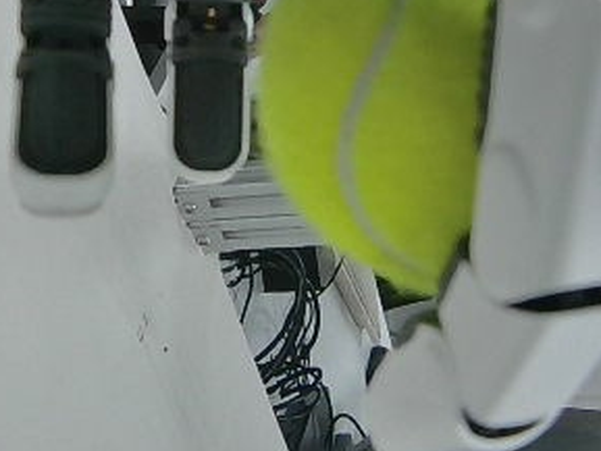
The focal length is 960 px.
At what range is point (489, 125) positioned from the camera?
0.299 feet

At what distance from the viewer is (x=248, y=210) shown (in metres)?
0.694

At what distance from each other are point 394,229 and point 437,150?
0.040ft

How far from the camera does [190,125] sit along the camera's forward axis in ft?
0.647

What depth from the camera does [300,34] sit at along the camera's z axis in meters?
0.111

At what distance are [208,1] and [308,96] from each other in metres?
0.082

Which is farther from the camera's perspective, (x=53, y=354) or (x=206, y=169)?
(x=53, y=354)

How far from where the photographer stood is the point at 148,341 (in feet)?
2.134

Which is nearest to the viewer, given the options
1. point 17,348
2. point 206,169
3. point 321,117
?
point 321,117

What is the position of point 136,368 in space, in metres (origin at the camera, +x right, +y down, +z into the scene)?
(-0.107, 0.092, 0.632)

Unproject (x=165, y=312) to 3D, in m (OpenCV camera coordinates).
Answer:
(-0.095, 0.061, 0.678)

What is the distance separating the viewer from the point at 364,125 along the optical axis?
10.9 centimetres

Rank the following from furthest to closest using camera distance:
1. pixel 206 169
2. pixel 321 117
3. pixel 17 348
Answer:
pixel 17 348 → pixel 206 169 → pixel 321 117

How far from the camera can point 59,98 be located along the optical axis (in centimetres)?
16.3

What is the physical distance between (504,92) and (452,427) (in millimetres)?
48

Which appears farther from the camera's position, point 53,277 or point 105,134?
point 53,277

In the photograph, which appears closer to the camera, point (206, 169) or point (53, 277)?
point (206, 169)

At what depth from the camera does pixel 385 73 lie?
0.106m

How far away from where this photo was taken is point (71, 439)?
55.0 cm

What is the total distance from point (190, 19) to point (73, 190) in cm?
4.6

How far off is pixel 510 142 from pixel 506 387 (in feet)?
0.095

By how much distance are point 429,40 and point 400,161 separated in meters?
0.014

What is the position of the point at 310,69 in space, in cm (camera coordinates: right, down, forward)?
(0.1, -1.8, 11.1)
